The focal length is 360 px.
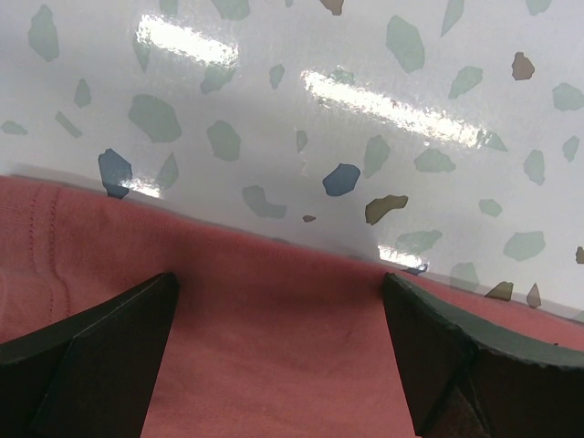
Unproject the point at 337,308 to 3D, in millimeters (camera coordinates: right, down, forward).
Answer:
(17, 38, 156)

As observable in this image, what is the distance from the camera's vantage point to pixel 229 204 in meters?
0.144

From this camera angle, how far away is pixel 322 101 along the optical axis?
0.135 m

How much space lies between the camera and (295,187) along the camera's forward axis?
144mm

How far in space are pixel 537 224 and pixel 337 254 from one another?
0.300 feet

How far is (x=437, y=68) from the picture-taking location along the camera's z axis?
0.441ft

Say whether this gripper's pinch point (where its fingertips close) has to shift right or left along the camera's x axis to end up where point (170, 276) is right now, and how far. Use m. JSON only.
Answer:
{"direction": "left", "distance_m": 0.042}

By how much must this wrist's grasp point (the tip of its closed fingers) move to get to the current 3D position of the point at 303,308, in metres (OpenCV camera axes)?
(0.011, 0.013, 0.007)

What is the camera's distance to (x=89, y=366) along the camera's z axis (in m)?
0.085

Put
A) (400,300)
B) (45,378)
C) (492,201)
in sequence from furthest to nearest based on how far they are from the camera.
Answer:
(492,201)
(400,300)
(45,378)

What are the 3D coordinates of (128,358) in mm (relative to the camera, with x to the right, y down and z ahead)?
(-50, 40, 104)

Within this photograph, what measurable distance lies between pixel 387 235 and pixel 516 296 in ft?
0.242

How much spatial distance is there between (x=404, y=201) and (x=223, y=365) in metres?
0.109

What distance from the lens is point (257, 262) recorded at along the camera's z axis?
0.147 metres

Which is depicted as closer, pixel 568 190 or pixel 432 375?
pixel 432 375

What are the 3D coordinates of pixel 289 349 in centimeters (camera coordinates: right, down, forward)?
(-0.4, 5.8, 16.1)

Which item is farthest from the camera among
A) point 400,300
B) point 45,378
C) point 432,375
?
point 400,300

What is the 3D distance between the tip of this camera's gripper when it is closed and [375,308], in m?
0.046

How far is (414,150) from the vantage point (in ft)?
0.470

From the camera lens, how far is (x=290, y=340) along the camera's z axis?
16.0 centimetres

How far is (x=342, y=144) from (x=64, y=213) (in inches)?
4.35

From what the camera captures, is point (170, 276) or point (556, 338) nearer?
point (170, 276)

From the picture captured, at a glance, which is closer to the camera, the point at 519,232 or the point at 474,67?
the point at 474,67

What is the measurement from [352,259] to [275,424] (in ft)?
0.308

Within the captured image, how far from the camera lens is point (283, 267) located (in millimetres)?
148

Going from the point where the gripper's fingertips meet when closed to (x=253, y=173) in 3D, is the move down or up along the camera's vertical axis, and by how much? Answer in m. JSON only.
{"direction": "up", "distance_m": 0.043}
